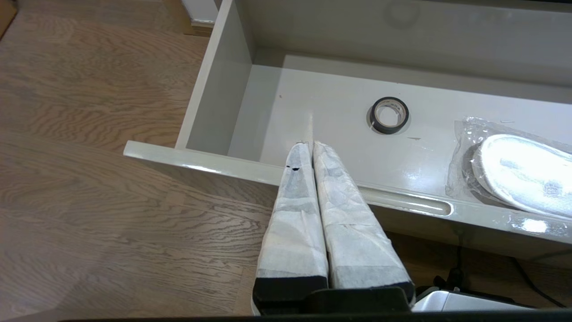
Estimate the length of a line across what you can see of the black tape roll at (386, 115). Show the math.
Real size ≈ 7.0 cm
Opposite edges: (374, 128), (402, 101)
Size in pixels = √((402 − 374)² + (128 − 101)²) = 39 px
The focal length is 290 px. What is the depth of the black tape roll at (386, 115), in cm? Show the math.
Depth = focal length × real size / size in pixels = 290 × 7.0 / 39 = 52.1 cm
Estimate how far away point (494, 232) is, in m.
0.282
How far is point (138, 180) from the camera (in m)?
0.960
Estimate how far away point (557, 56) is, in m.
0.437
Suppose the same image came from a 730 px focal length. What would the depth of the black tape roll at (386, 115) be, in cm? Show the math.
Depth = focal length × real size / size in pixels = 730 × 7.0 / 39 = 131.0 cm
